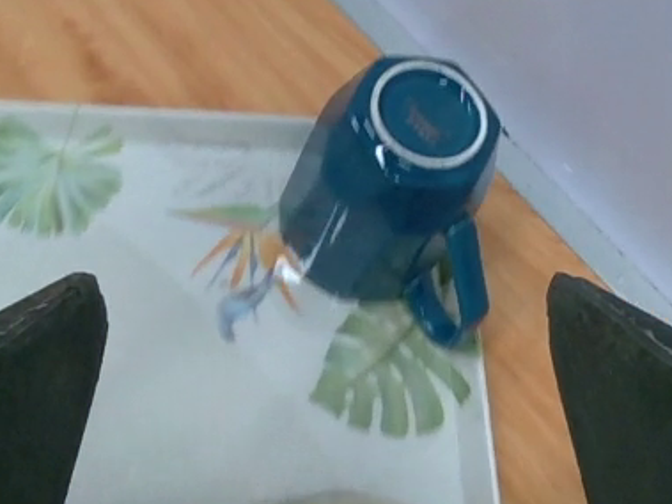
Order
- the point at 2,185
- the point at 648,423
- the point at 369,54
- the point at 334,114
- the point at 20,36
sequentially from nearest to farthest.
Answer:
the point at 648,423 < the point at 334,114 < the point at 2,185 < the point at 20,36 < the point at 369,54

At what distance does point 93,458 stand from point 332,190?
15.4 cm

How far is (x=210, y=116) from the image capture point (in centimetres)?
38.3

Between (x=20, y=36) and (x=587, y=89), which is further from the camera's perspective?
(x=20, y=36)

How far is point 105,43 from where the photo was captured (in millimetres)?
404

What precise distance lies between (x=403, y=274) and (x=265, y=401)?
3.37 inches

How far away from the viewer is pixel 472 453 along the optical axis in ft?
1.17

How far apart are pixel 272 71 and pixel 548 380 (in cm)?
21.9

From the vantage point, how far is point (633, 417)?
110mm

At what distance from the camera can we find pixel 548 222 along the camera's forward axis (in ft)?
1.40

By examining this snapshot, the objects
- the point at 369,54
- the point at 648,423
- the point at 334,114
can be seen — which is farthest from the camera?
the point at 369,54

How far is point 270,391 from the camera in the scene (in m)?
0.35

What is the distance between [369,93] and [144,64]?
170mm

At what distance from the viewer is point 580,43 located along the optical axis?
356mm

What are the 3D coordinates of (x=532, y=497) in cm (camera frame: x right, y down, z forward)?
(9.2, 11.5, 36.6)

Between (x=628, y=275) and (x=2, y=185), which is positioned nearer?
(x=2, y=185)

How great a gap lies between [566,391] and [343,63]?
31.7cm

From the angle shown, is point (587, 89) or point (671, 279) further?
point (671, 279)

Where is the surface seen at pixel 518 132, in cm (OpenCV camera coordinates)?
(10.6, -7.0, 44.0)

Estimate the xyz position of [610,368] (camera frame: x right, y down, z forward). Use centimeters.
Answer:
(4.2, 1.8, 11.9)

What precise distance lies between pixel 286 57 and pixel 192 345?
17.0cm

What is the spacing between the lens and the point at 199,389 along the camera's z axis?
0.35 m

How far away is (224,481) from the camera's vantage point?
33.7cm
